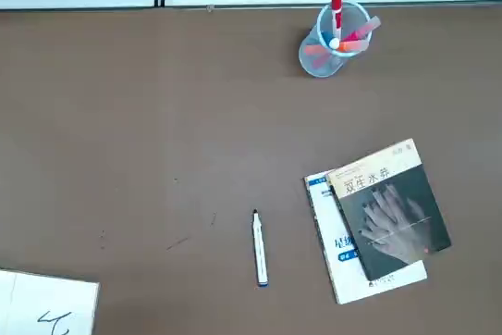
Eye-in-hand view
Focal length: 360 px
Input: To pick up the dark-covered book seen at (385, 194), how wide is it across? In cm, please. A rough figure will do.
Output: 16
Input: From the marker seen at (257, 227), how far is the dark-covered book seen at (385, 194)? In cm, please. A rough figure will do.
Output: 23
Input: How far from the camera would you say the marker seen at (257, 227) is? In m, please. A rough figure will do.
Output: 0.64
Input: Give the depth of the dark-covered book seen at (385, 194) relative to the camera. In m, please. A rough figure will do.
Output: 0.63
